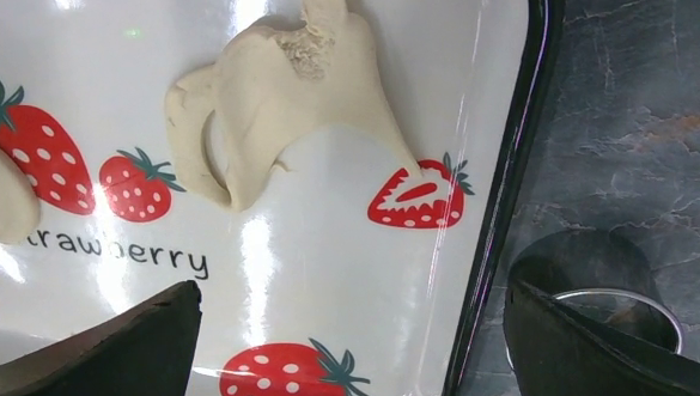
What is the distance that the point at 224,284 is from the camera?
0.246 m

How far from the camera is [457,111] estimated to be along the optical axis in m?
0.174

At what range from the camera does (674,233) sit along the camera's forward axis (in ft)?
0.619

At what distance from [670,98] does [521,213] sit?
0.202 feet

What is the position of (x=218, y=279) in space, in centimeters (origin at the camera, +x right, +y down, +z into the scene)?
(-6.2, 3.9, 24.4)

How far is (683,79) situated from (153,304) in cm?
16.5

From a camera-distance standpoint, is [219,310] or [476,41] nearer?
[476,41]

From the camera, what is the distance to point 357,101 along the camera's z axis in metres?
0.175

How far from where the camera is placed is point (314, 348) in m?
0.260

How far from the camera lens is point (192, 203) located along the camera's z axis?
221 mm

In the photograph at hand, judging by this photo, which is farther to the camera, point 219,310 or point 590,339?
point 219,310

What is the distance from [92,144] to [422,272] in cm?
14.6

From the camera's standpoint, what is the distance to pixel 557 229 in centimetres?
19.7

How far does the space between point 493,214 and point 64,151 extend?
0.177 m

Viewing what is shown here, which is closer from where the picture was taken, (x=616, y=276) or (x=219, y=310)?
(x=616, y=276)

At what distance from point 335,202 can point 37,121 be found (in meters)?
0.126

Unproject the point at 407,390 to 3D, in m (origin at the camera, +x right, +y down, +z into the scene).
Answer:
(0.030, 0.099, 0.260)

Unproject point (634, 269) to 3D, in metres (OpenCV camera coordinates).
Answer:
(0.104, 0.026, 0.185)

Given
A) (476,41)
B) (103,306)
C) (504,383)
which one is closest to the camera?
(476,41)

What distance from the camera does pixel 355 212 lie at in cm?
20.6

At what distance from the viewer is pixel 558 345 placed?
106mm

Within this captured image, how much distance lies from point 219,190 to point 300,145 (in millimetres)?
43

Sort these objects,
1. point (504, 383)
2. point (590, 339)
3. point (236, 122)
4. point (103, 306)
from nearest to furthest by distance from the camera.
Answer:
point (590, 339) < point (236, 122) < point (504, 383) < point (103, 306)
